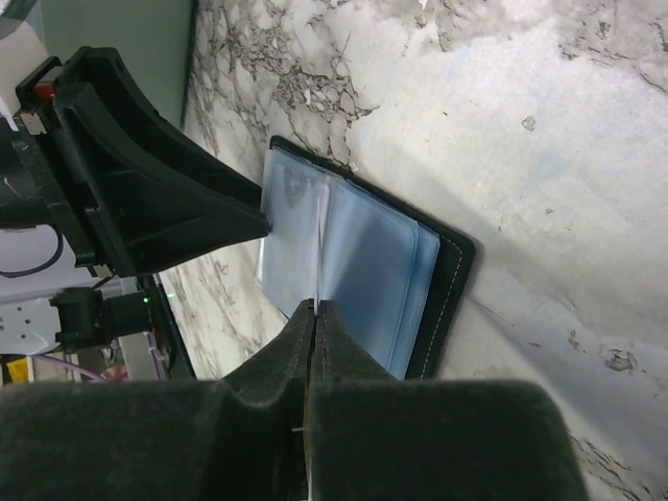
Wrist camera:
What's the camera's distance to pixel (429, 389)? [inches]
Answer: Depth: 1.3 inches.
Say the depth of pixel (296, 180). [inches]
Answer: That's 9.0 inches.
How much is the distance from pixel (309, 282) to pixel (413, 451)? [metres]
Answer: The distance is about 0.200 metres.
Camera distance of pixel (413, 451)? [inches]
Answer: Approximately 1.2 inches.
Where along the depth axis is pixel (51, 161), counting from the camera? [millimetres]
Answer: About 189 millimetres.
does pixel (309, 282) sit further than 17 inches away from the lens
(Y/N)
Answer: N
